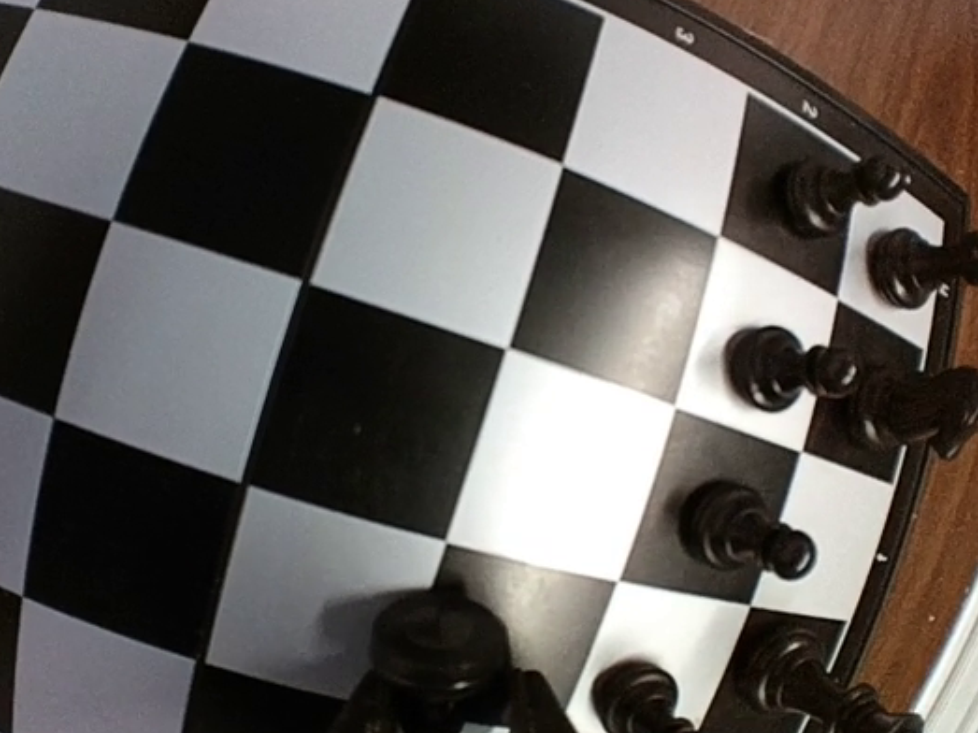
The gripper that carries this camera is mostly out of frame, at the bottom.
Is the board at pixel (305, 258) located on the left relative to the gripper in this image? Yes or no?
Answer:
Yes
By how much should the gripper move forward to bring its tips level with the board at pixel (305, 258)?
Answer:
The forward offset of the board at pixel (305, 258) from the gripper's fingertips along the approach axis is 27 mm.
Looking at the wrist camera feed, what's the up/down separation between the board at pixel (305, 258) and the gripper's pointing line?
Answer:
Relative to where the jaws point in the wrist view, the board at pixel (305, 258) is 64 mm up.
